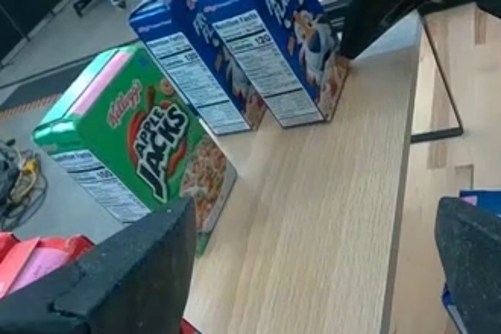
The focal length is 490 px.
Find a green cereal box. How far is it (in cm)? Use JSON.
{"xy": [119, 132], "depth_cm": 27.5}
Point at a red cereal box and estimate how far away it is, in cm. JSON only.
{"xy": [37, 255], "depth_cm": 18.6}
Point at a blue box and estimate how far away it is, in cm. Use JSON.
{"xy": [169, 23], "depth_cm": 33.4}
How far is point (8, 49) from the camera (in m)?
4.959
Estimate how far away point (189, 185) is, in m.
0.315
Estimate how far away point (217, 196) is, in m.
0.337
